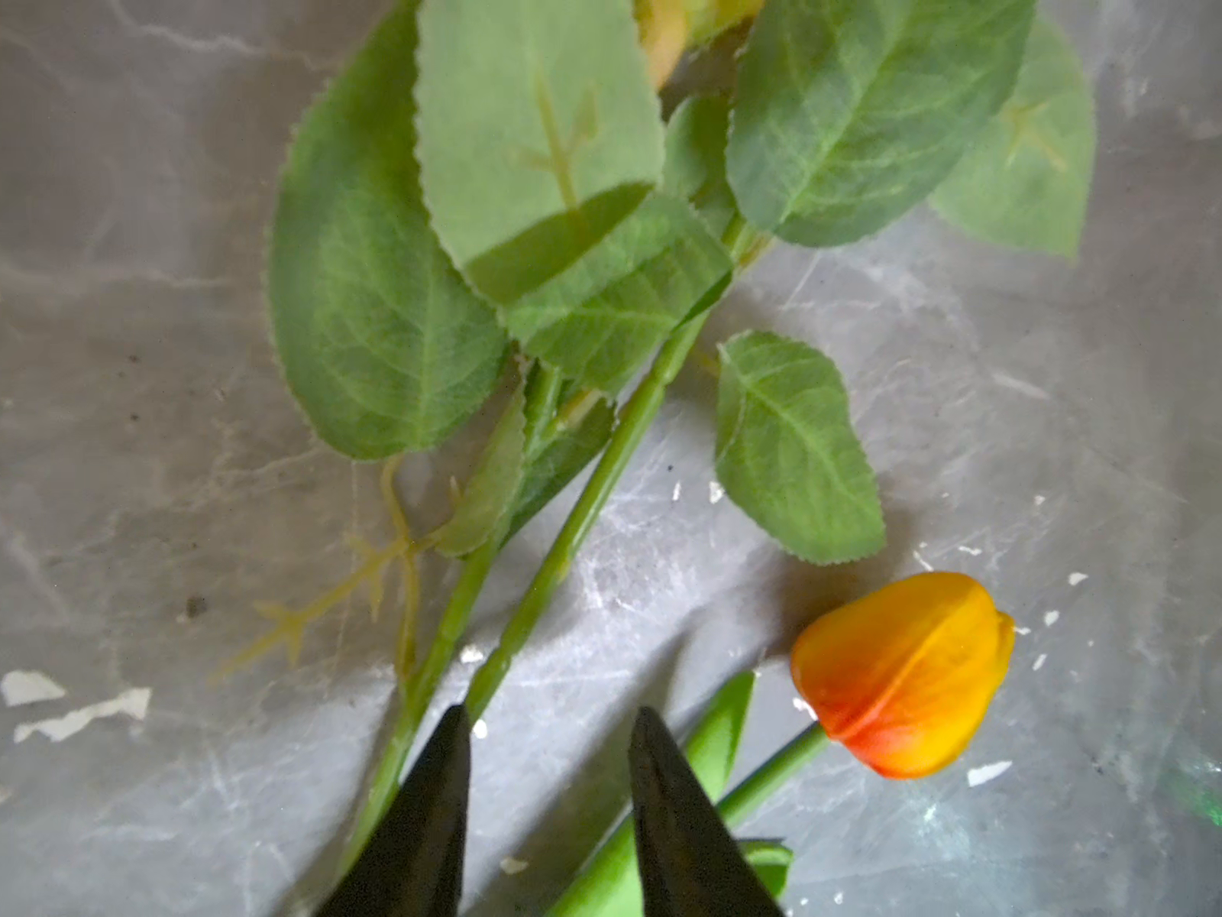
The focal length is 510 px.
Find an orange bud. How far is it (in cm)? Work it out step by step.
Location: (903, 657)
Edge pixels: (824, 730), (1004, 614)
Span in pixels = sqrt((1004 - 824)^2 + (730 - 614)^2) = 214 px
Real span: about 4.4 cm
Depth = focal length * real span / span in pixels = 510 * 4.4 / 214 = 10.5 cm
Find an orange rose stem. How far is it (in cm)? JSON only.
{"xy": [761, 785], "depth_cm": 13.6}
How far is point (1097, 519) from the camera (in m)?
0.147
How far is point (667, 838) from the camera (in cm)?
6.4
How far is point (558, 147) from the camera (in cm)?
6.5
